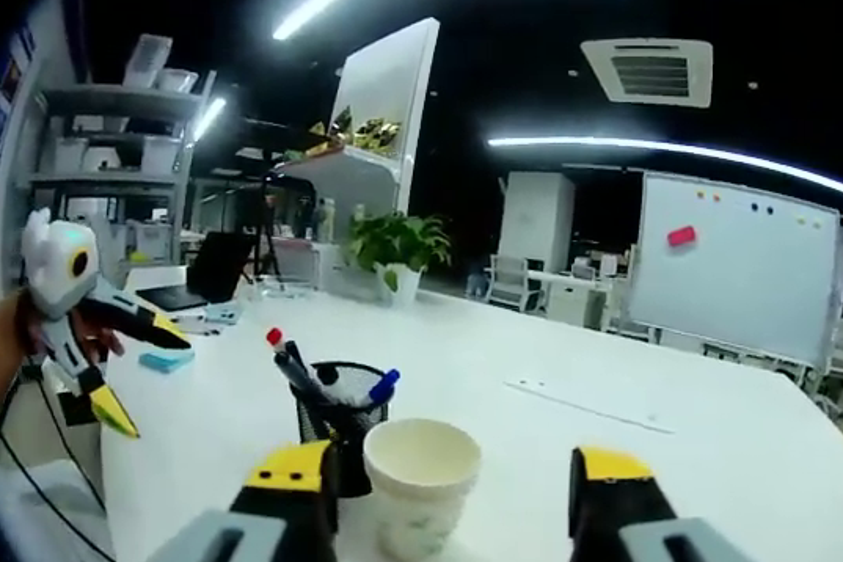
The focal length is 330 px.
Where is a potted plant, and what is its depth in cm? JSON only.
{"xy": [396, 247], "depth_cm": 97.3}
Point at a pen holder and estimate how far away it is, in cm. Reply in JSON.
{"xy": [314, 416], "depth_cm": 21.8}
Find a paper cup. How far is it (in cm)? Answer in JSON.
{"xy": [423, 462], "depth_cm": 19.9}
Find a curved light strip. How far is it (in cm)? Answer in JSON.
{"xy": [283, 30], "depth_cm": 173.9}
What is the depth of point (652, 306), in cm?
109.4
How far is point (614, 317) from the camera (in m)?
3.032
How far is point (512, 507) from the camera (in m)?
0.249
